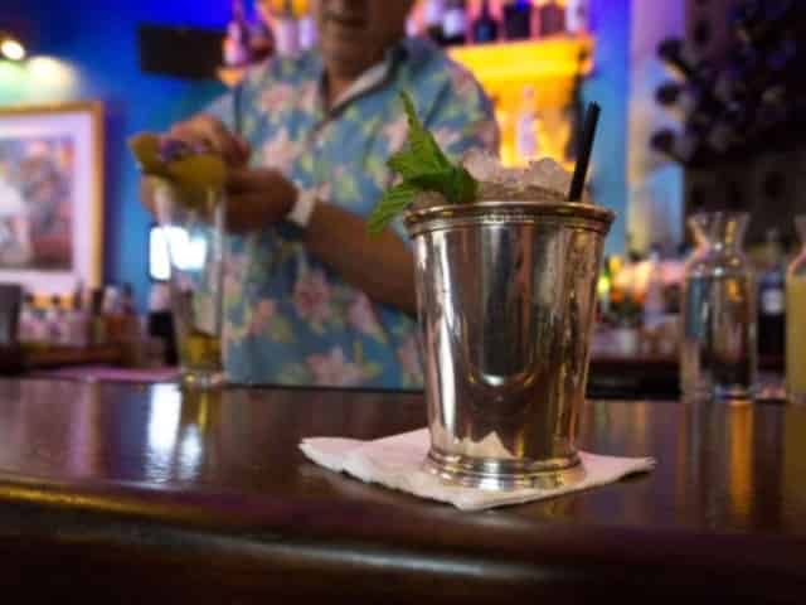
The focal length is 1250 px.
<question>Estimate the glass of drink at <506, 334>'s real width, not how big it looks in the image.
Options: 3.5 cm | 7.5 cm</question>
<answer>7.5 cm</answer>
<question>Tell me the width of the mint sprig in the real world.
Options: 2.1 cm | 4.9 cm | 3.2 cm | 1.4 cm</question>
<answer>4.9 cm</answer>
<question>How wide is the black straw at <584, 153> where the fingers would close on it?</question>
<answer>0.5 cm.</answer>
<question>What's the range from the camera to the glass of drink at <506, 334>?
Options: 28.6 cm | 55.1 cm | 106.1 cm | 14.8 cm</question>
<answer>55.1 cm</answer>
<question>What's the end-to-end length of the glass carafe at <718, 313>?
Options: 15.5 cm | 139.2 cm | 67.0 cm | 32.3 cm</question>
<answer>15.5 cm</answer>
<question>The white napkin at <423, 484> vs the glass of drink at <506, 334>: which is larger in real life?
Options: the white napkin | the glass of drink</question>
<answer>the white napkin</answer>
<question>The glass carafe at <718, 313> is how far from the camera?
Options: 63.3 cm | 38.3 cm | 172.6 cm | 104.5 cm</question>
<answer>104.5 cm</answer>
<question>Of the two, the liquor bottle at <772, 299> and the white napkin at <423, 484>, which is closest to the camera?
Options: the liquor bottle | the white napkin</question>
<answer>the white napkin</answer>
